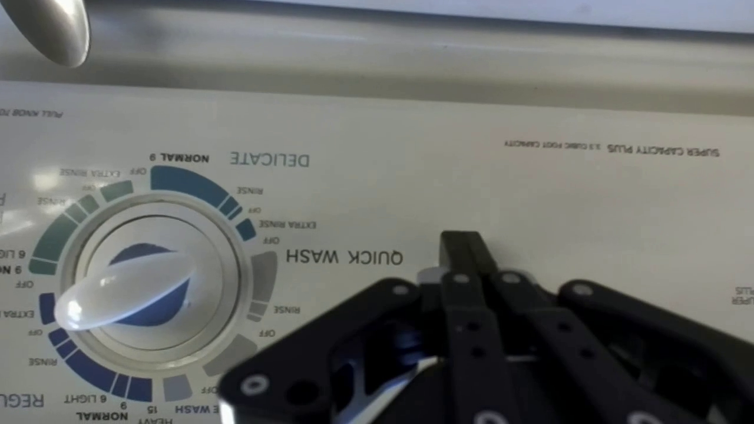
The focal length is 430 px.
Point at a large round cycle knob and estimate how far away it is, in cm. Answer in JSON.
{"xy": [141, 288], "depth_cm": 14.1}
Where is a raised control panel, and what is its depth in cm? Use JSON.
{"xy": [412, 147], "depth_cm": 18.4}
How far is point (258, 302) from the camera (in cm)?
17.2
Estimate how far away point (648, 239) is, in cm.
18.7
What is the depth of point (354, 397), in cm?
10.4
